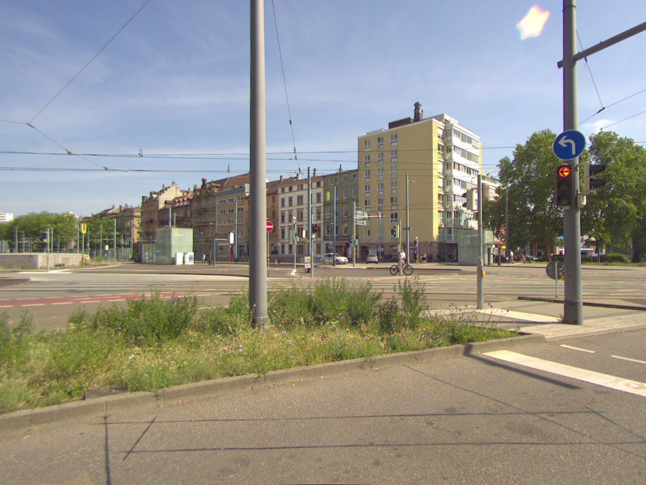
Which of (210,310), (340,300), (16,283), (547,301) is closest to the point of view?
(210,310)

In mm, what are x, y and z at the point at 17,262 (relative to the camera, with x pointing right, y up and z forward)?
(-27098, -1727, 35595)

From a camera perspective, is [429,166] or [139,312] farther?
[429,166]

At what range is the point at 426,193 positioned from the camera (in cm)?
6575

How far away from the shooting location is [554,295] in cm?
1205

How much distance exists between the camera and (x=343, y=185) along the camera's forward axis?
78.2 m

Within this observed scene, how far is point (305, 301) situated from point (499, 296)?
782 centimetres

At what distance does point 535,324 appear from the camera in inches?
300

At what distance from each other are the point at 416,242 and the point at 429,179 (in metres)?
10.3

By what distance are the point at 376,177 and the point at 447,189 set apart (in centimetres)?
1280

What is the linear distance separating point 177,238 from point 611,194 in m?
60.3

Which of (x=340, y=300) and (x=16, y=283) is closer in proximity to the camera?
(x=340, y=300)

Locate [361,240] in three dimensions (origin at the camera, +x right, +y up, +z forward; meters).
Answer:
(7.25, 0.35, 74.99)

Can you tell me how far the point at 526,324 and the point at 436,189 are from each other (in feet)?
203

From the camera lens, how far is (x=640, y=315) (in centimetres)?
866

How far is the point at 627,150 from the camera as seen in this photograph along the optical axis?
63.1 metres

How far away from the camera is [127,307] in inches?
242

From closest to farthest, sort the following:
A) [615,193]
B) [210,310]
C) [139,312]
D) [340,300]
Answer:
[139,312] < [210,310] < [340,300] < [615,193]

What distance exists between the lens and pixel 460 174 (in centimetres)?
7053

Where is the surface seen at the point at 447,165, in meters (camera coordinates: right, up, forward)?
(21.40, 12.63, 68.15)

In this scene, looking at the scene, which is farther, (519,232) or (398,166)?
(398,166)

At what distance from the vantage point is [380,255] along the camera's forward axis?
235 feet

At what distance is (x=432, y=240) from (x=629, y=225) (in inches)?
1363
